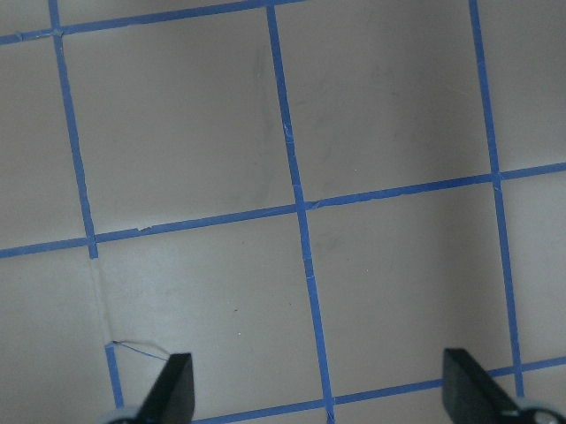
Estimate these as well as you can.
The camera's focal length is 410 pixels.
Q1. camera to the spot at pixel [165, 175] distance pls
A) 47.6 cm
B) 31.8 cm
A1. A

Q2. camera to the spot at pixel [508, 319] distance pls
A) 50.5 cm
B) 32.8 cm
C) 21.2 cm
A2. A

Q3. camera to the spot at pixel [511, 226] distance pls
A) 49.9 cm
B) 24.7 cm
A3. A

Q4. camera to the spot at pixel [393, 80] distance pls
A) 23.1 cm
B) 33.4 cm
C) 48.2 cm
D) 16.0 cm
A4. C

